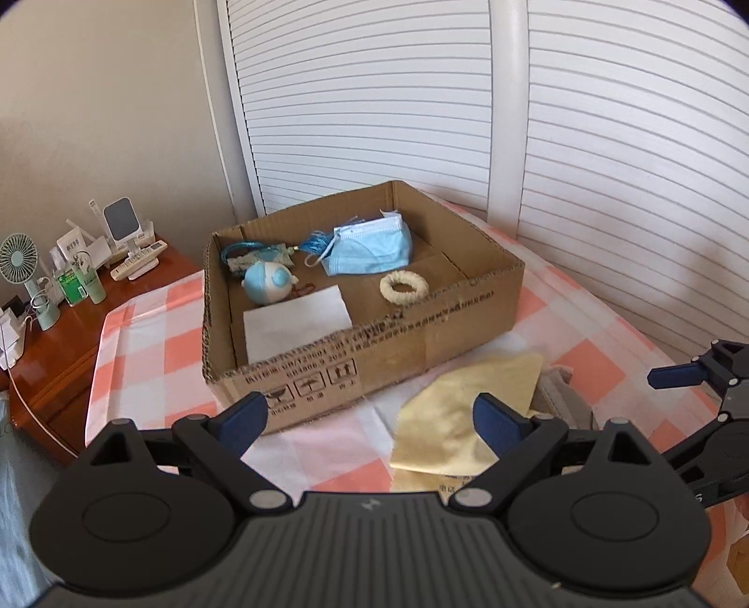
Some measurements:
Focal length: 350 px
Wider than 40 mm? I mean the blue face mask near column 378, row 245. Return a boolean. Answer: true
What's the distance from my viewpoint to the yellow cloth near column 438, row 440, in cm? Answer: ~22.8 cm
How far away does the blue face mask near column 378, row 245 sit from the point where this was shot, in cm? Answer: ~37.2 cm
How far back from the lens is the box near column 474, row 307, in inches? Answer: ~10.2 in
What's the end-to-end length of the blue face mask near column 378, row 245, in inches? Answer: ~4.3 in
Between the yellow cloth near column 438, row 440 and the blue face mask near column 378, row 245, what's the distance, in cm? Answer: ~21.9 cm
